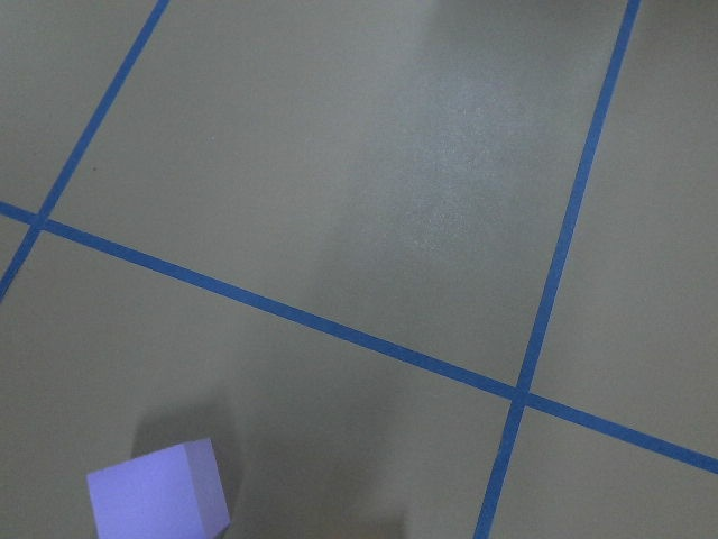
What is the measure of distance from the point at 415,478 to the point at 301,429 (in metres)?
0.089

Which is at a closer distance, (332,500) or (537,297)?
(332,500)

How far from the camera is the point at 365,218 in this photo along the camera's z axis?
41.8 centimetres

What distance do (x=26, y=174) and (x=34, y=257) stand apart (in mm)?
74

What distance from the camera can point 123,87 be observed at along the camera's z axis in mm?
448

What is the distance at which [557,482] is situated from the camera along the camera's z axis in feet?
1.210

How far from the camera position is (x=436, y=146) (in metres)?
0.434

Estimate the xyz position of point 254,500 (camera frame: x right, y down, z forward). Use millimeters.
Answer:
(-74, 165, 366)

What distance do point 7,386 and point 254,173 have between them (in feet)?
0.808

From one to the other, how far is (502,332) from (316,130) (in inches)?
8.82

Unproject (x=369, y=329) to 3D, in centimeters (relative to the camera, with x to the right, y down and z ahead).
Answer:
(0.8, 4.7, 39.6)

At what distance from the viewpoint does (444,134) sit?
0.437 meters

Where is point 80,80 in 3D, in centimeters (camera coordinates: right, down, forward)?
(-24.3, -16.3, 45.0)

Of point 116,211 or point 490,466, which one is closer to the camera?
point 490,466

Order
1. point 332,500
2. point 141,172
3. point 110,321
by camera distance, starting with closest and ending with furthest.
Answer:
point 332,500 → point 110,321 → point 141,172

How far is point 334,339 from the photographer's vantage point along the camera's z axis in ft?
1.292

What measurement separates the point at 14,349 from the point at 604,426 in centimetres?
44.5

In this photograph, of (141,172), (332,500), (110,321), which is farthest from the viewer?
(141,172)

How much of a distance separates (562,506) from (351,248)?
0.794 feet

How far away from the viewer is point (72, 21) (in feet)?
1.524

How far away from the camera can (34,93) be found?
44.6cm

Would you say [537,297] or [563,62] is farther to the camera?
[563,62]

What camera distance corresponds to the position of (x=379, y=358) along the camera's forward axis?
15.38 inches
